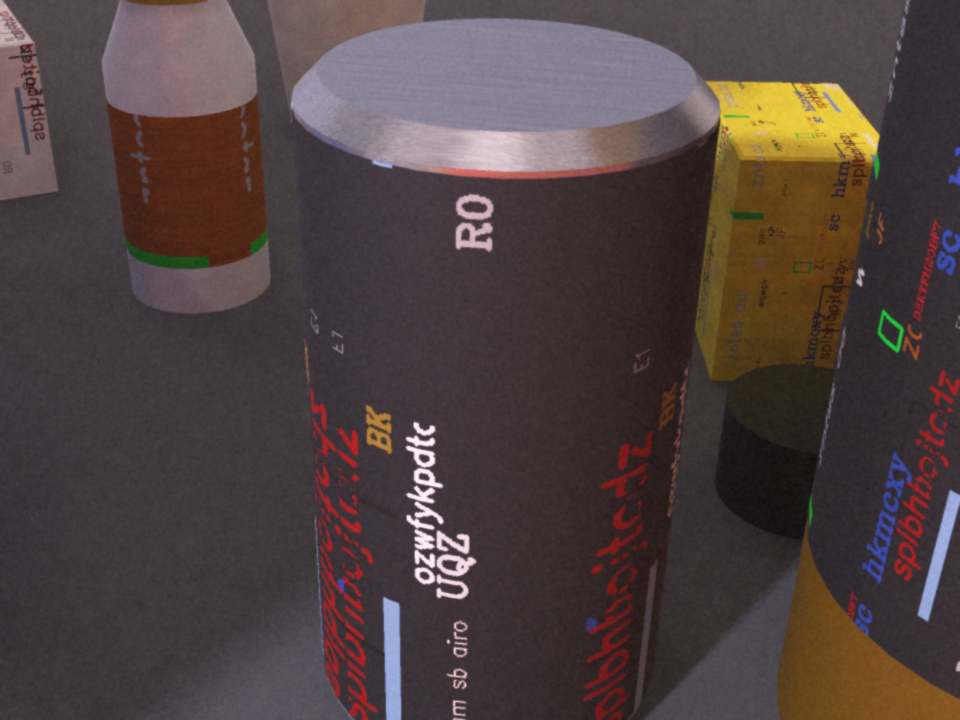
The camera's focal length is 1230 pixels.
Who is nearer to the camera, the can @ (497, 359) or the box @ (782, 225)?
can
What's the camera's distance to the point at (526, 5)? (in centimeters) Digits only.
70.9
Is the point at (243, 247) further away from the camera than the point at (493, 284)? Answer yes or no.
yes
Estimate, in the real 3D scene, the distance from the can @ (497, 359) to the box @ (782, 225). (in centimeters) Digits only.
16.8
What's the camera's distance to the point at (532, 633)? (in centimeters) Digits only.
20.4
